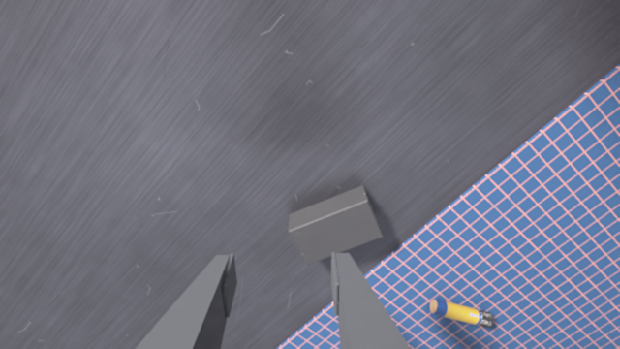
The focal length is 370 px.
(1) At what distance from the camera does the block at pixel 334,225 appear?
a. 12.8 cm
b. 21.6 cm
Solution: b
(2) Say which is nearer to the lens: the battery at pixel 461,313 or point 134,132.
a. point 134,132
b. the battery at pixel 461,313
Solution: a
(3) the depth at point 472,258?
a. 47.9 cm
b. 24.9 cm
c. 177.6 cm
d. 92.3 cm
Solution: b
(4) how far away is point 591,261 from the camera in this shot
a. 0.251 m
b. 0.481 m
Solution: a
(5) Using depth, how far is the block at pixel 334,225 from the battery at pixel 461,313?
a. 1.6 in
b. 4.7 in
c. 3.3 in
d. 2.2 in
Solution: b
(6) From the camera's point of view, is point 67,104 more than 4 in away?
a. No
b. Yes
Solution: b
